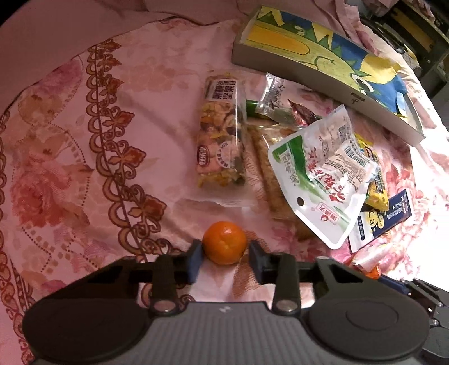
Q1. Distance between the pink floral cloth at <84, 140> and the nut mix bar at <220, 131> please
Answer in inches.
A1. 5 in

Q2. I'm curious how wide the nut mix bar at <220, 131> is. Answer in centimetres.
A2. 4 cm

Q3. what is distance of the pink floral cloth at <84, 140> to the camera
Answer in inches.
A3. 6 in

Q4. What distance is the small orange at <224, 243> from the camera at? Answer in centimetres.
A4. 15 cm

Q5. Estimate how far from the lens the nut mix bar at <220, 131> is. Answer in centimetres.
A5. 17 cm

